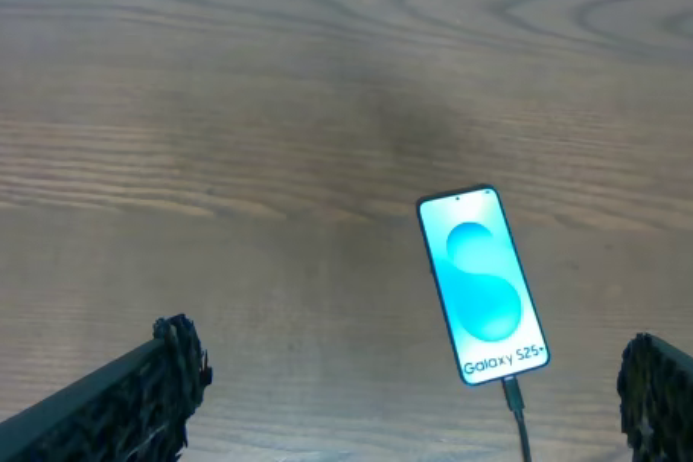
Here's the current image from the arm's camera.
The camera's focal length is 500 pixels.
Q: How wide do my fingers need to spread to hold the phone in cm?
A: 7.4
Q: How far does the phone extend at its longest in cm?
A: 16.0
